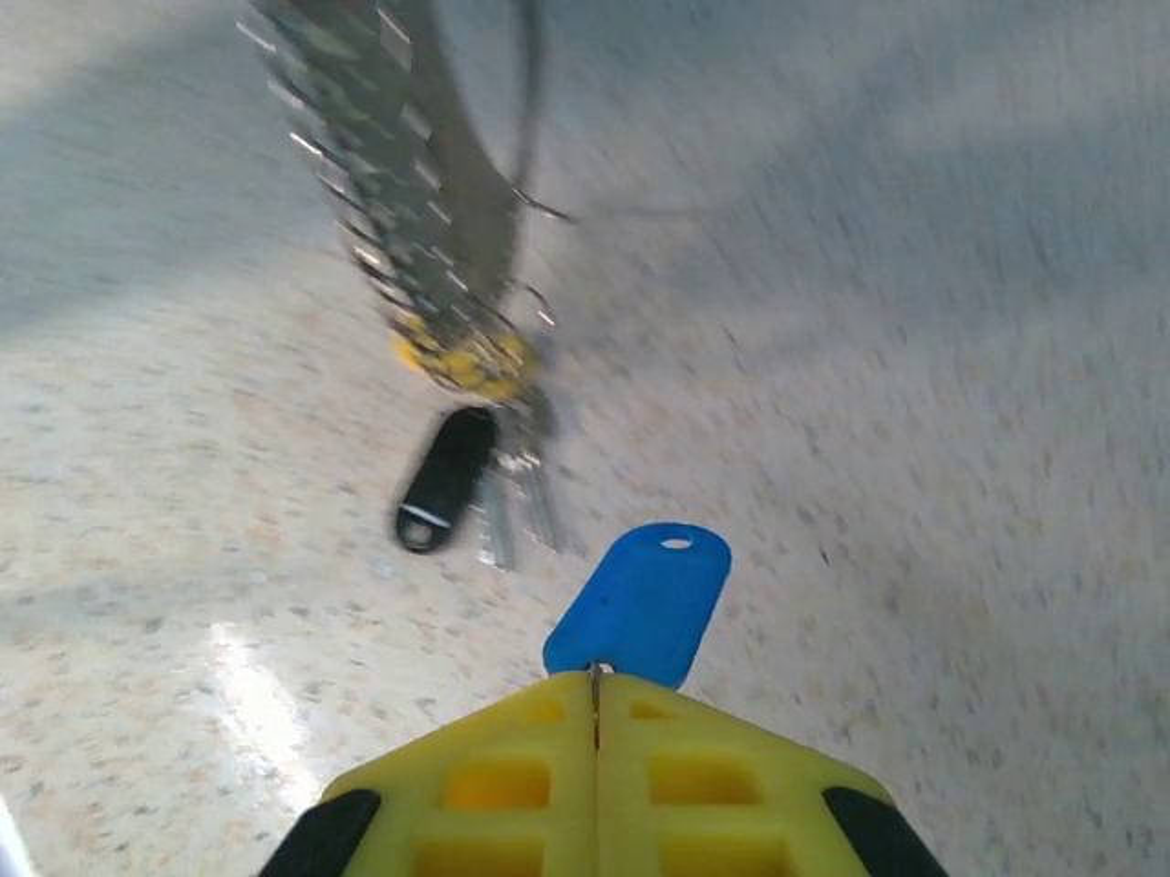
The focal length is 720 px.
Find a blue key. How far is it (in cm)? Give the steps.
Location: (638, 600)
Endpoints: (586, 584), (705, 632)
Size in the image = √((705 − 586)² + (632 − 584)²) = 128 px
Actual size ≈ 2.1 cm
Distance from the camera = focal length × actual size / size in the image = 720 × 2.1 / 128 = 11.8 cm
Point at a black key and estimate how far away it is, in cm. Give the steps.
Location: (445, 479)
Endpoints: (411, 550), (485, 409)
Size in the image = √((485 − 411)² + (550 − 409)²) = 159 px
Actual size ≈ 4.8 cm
Distance from the camera = focal length × actual size / size in the image = 720 × 4.8 / 159 = 21.7 cm
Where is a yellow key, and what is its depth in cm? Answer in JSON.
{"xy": [457, 357], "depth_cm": 19.8}
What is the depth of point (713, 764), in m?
0.071
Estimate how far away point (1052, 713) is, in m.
0.179
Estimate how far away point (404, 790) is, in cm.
6.4
